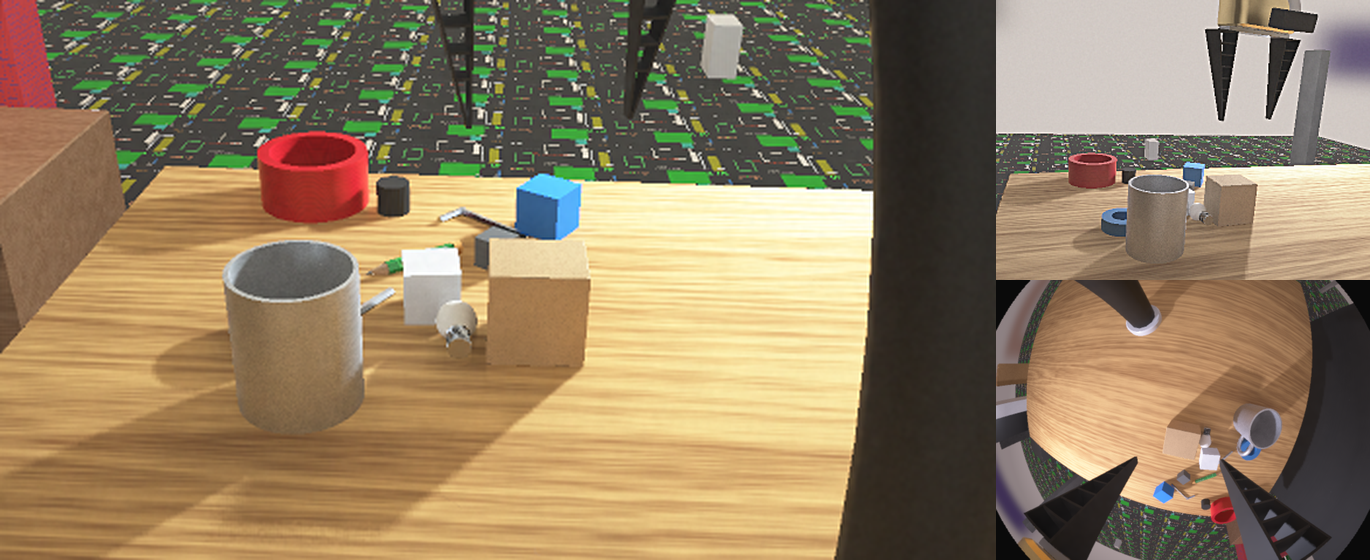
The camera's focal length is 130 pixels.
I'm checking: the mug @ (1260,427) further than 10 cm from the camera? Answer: yep
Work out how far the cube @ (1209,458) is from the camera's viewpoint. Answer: about 27.5 cm
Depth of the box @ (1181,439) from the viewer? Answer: about 23.9 cm
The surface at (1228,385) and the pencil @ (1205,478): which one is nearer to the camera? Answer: the surface at (1228,385)
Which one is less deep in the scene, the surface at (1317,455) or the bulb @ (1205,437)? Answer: the bulb @ (1205,437)
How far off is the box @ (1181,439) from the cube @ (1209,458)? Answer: about 8.7 cm
